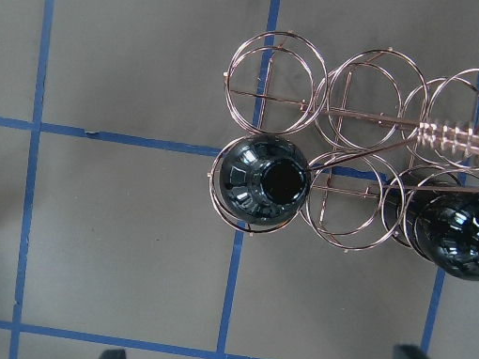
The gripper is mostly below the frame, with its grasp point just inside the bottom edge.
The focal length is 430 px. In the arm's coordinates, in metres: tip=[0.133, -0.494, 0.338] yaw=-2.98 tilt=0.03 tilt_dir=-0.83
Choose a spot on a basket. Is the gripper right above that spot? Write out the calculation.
Basket: pixel (349, 101)
Spot straight below the gripper: (241, 228)
Gap right in the image ~ 0.122 m
Gap up in the image ~ 0.139 m
Image right, in the arm's axes = (cos(yaw), sin(yaw)) = (cos(-2.98), sin(-2.98)) = (-0.987, -0.161)
Image up, in the arm's axes = (-sin(yaw), cos(yaw)) = (0.161, -0.987)
Move = gap right * image right + gap up * image up = 0.122 * (-0.987, -0.161) + 0.139 * (0.161, -0.987) = (-0.098, -0.157) m
Goal = tip + move = (0.133, -0.494) + (-0.098, -0.157) = (0.035, -0.651) m
Length of the move = sqrt((-0.098)**2 + (-0.157)**2) = 0.185 m
Lined up (within 0.02 m)? 0.185 >= 0.02, so no
